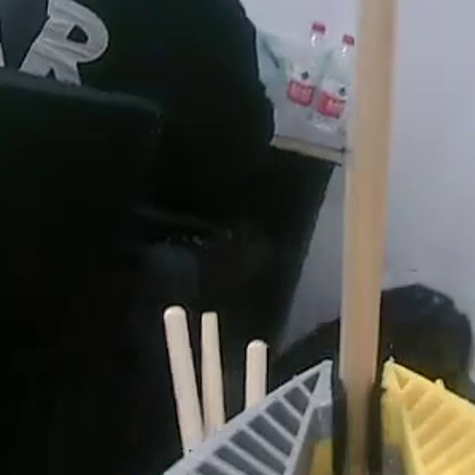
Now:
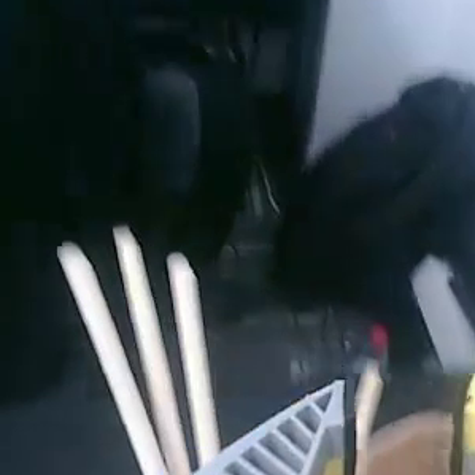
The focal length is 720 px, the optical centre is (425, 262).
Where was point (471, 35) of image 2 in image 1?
[448, 252]
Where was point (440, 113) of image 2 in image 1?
[415, 319]
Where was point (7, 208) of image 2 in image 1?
out of view
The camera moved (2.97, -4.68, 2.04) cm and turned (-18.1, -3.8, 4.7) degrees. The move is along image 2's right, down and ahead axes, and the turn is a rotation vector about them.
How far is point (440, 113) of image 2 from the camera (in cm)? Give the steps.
In image 1: (415, 319)
Lens distortion: small
Without the rotation = (415, 319) rotated by (18.1, 3.8, -4.7) degrees = (459, 87)
Shift in y = 87 − 113 = -26 px
Pixels from centre = 87 − 262 = -175 px
Depth = (focal length × move down − pixels from centre × move ahead) / shift = (720 × (-4.68) − (-175) × 2.04) / (-26) = (-3369.6 − (-357)) / (-26) = -3012.6 / (-26) = 115.9 cm
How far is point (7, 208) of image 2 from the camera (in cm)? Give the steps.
In image 1: out of view, so can't triangulate
Depth ≈ 55.8 cm
